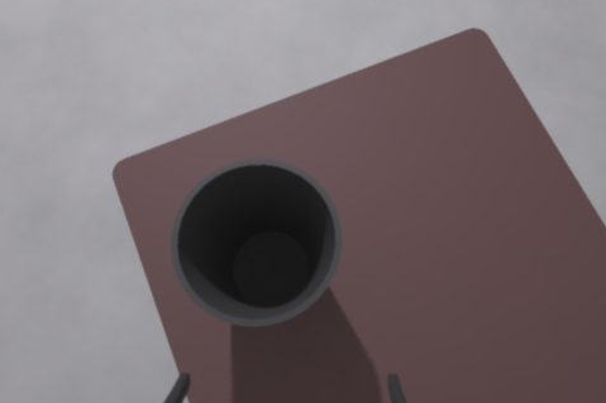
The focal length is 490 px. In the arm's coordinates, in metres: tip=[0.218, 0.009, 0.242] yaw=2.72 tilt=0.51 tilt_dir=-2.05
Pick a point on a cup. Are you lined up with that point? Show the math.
Cup: at (256, 243)
Where the gripper would land: (297, 359)
Offset right in the picture ≈ -0.029 m
Offset up in the picture ≈ 0.074 m
Picture right, in the arm's axes = (cos(yaw), sin(yaw)) = (cos(2.72), sin(2.72)) = (-0.912, 0.409)
Picture up, in the arm's axes = (-sin(yaw), cos(yaw)) = (-0.409, -0.912)
Move = offset right × picture right + offset up × picture up = -0.029 × (-0.912, 0.409) + 0.074 × (-0.409, -0.912) = (-0.004, -0.079) m
New position = tip + move = (0.218, 0.009) + (-0.004, -0.079) = (0.214, -0.070) m
Distance to move = √((-0.004)² + (-0.079)²) = 0.079 m
Lined up (within 0.02 m)? 0.079 ≥ 0.02, so no
